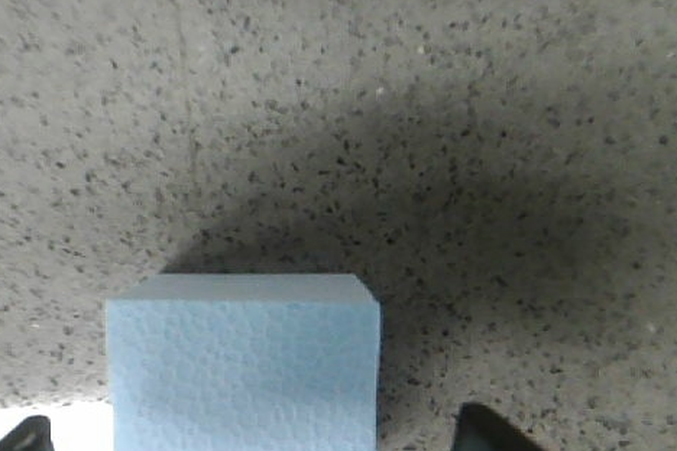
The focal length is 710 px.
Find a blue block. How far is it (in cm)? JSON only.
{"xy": [245, 373], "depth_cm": 15.6}
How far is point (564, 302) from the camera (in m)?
0.209
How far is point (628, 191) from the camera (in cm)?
20.6
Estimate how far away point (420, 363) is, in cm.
21.3
